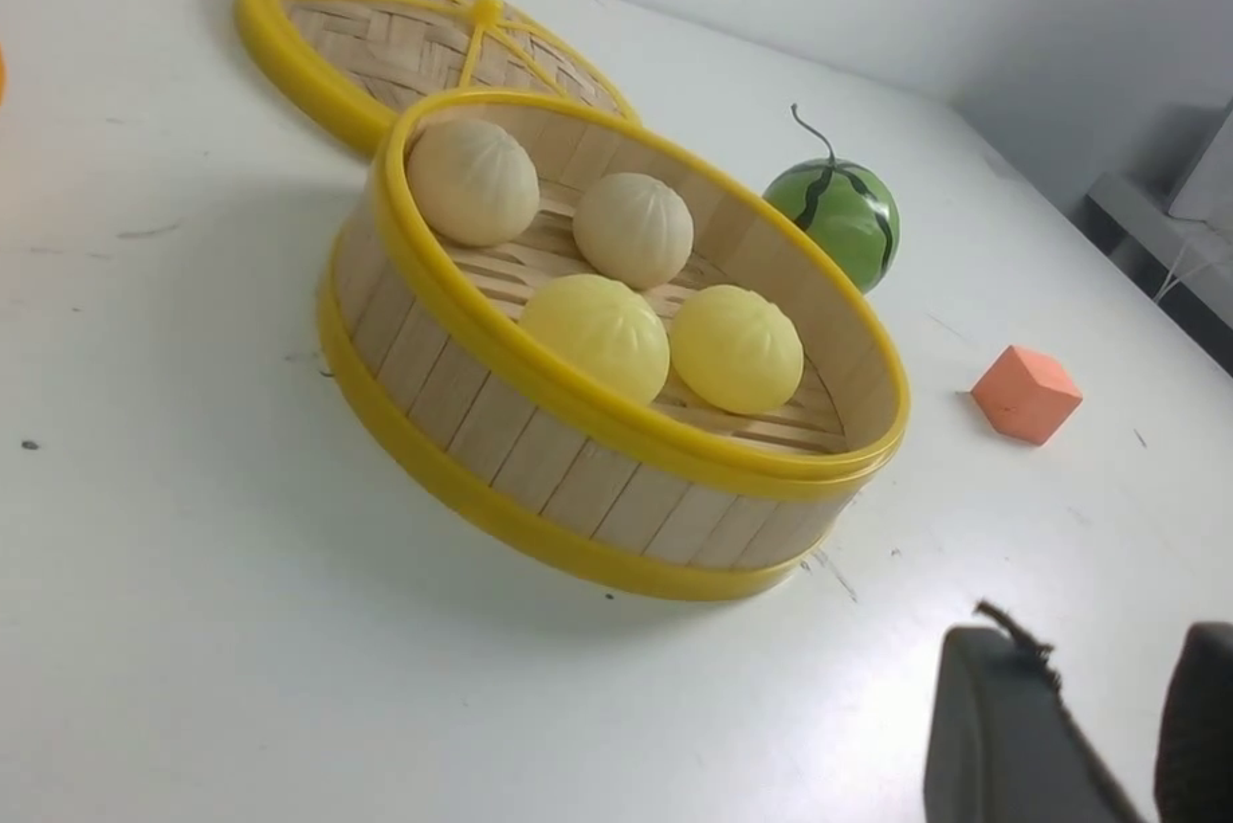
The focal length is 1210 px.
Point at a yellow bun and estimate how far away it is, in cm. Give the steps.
Pixel: (588, 317)
Edge pixels: (540, 288), (667, 369)
Size in the image = sqrt((667 - 540)**2 + (369 - 288)**2) = 151 px
Actual size ~ 5.1 cm
Distance = focal length * actual size / size in the image = 1210 * 5.1 / 151 = 40.9 cm
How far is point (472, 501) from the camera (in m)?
0.39
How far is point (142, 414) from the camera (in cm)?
35.5
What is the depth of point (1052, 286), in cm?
89.5
